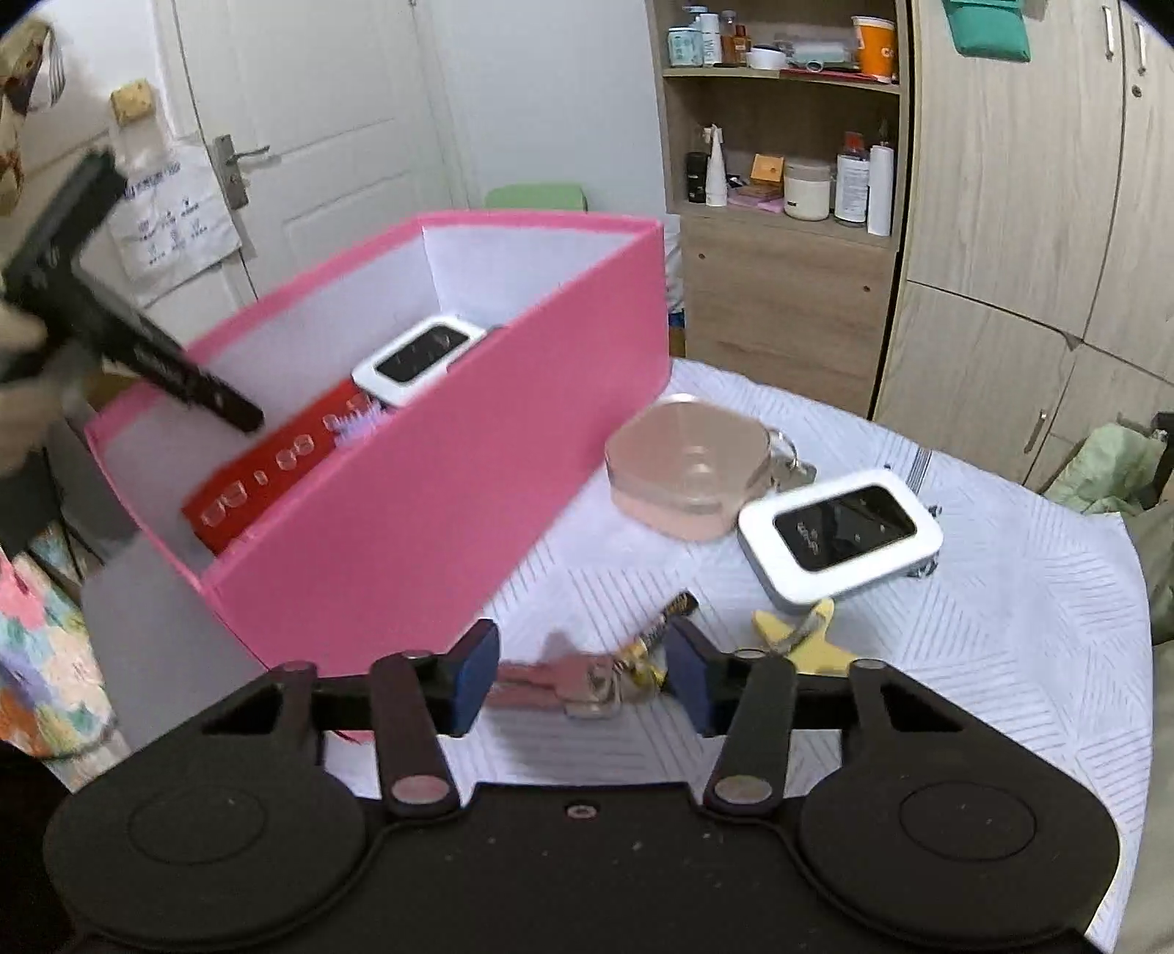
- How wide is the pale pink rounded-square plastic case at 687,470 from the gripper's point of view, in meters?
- 0.082 meters
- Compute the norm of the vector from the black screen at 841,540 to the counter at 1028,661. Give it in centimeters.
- 11.7 centimeters
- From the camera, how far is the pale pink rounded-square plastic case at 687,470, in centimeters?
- 26.0 centimeters
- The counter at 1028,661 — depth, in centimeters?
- 18.4 centimeters
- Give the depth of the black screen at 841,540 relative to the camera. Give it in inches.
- 9.3 inches
